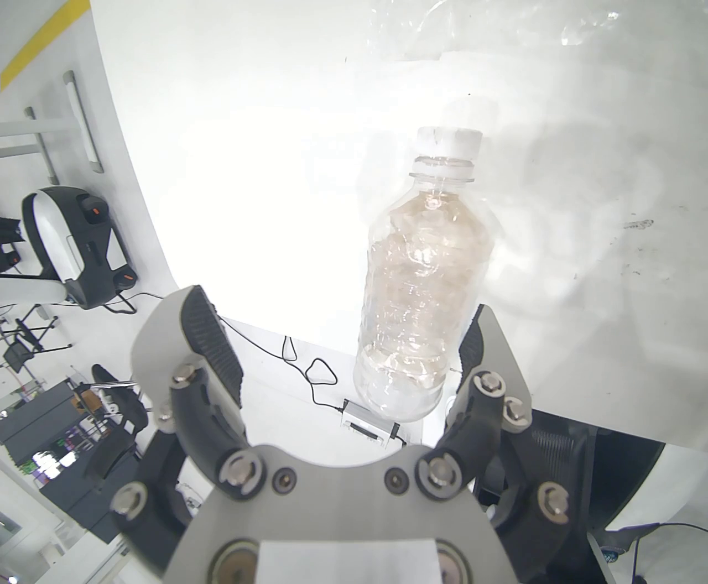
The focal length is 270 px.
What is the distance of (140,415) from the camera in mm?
1539

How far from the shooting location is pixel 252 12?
6.25 inches

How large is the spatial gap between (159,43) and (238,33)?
88mm

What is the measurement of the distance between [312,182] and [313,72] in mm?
67

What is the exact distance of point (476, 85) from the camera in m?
0.13

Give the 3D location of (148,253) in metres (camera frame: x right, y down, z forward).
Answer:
(-1.121, -0.237, 1.472)

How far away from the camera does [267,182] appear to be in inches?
8.45

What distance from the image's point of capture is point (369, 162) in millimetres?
174

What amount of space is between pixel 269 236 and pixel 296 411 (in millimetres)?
1484

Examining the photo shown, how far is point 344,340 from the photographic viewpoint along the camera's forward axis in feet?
0.85

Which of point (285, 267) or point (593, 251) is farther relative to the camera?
point (285, 267)

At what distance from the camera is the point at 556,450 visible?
559 millimetres

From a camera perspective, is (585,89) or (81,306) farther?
(81,306)

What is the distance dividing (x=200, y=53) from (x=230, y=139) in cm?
6.3

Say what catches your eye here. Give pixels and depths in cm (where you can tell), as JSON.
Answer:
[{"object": "white table", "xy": [248, 165], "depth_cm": 21.5}, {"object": "clear plastic bottle", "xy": [425, 287]}]

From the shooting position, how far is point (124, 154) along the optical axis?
1186 millimetres

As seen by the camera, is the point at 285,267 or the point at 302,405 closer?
the point at 285,267

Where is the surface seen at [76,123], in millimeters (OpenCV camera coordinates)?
(-1392, -890, 1236)
